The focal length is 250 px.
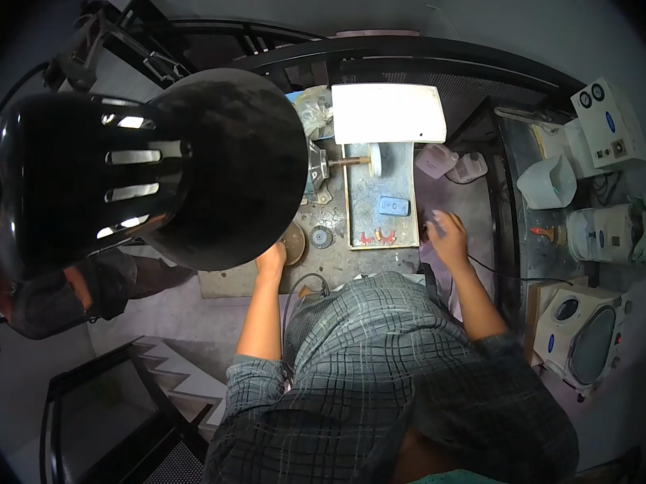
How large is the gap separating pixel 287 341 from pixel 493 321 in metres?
0.418

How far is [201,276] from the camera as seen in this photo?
746 mm

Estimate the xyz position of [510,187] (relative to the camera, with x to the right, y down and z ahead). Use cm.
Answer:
(63.3, -19.5, 65.0)

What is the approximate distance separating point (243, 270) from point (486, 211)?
1.338 meters

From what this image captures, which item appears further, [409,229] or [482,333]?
[409,229]

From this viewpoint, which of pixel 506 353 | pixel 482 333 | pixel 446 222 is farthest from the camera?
pixel 446 222

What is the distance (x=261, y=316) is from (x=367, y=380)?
273 mm

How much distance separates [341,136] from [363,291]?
26.9 cm

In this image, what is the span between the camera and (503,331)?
1.220ft

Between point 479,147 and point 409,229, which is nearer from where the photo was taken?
point 409,229

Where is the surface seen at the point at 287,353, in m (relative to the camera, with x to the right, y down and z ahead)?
(-0.071, 0.221, 0.456)

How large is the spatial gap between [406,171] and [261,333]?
1.860ft

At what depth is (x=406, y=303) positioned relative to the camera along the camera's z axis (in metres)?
0.375

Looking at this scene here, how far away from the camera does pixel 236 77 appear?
0.136 meters

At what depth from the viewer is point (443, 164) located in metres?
1.147

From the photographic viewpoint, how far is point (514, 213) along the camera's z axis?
648 millimetres

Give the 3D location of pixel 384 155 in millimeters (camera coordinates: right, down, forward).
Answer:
(175, -250, 666)

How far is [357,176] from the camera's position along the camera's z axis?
68.3 cm

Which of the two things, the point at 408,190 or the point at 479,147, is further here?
the point at 479,147

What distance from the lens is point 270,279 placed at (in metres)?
0.512

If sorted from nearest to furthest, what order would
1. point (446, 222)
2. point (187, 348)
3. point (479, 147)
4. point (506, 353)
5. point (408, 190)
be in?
point (506, 353), point (446, 222), point (408, 190), point (479, 147), point (187, 348)

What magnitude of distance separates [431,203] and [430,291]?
1.163m

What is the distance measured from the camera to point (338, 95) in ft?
1.202
